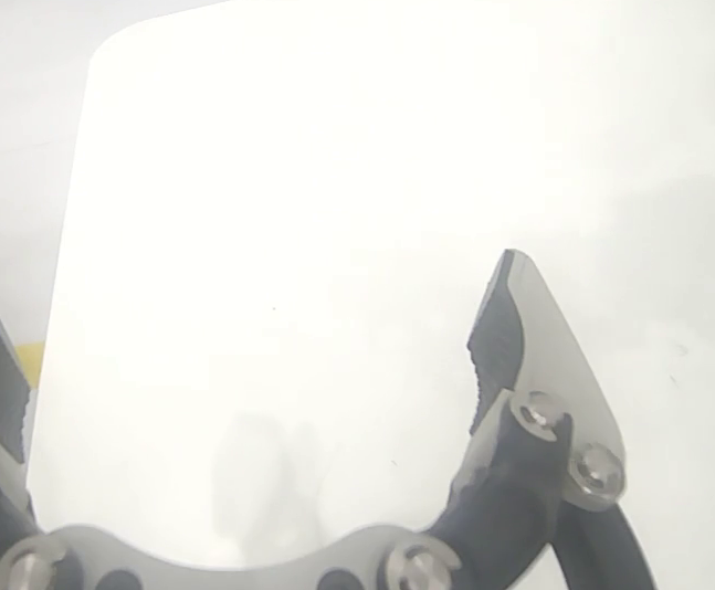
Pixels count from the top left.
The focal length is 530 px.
(1) Distance of the spot at pixel (x=46, y=75) from the lens? Use metres. Reply in plain English.
Solution: The scene depth at the spot at pixel (x=46, y=75) is 1.528 m.
(2) Of the spot at pixel (x=139, y=167) and the spot at pixel (x=14, y=51), which one is farther from the camera? Reply in plain English.
Solution: Given the spot at pixel (x=14, y=51) and the spot at pixel (x=139, y=167), the farther one from the lens is the spot at pixel (x=14, y=51).
(3) Tell me the distance between the camera and the spot at pixel (x=38, y=153). Use metres. Reply in plain English.
Solution: The spot at pixel (x=38, y=153) appears at a camera distance of 1.356 m.
(4) So is the spot at pixel (x=378, y=141) further from the camera than 0.5 m, would you say?
Solution: No
(5) depth from camera for the spot at pixel (x=175, y=440)
Use metres. Reply in plain English.
Solution: The range from the camera to the spot at pixel (x=175, y=440) is 0.249 m.
(6) Tell me how far into the scene the spot at pixel (x=189, y=85) sits, measured from the camera. Use metres. Reply in plain English.
Solution: The spot at pixel (x=189, y=85) is at a depth of 0.372 m.
(7) distance the spot at pixel (x=175, y=440) and the spot at pixel (x=38, y=153)
Use metres. Reply in plain English.
Solution: Taking depth into account, the spot at pixel (x=175, y=440) and the spot at pixel (x=38, y=153) are 1.464 m apart.
